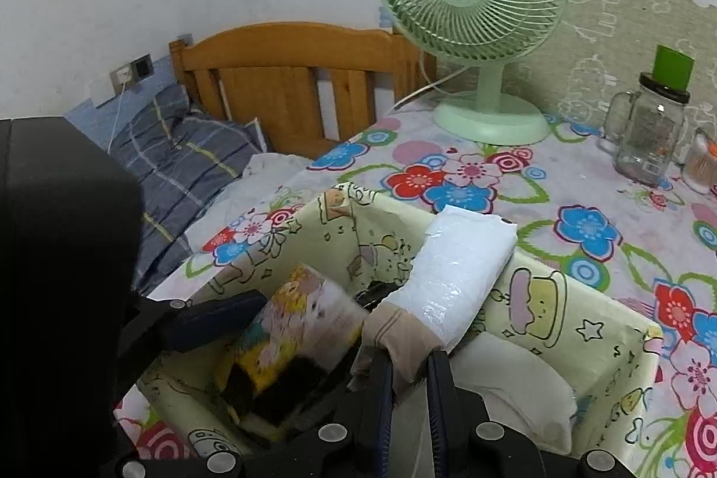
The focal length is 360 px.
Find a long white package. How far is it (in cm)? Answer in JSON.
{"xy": [467, 248], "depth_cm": 14.4}
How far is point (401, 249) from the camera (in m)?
0.208
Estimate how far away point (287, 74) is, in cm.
73.0
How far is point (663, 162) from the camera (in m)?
0.363
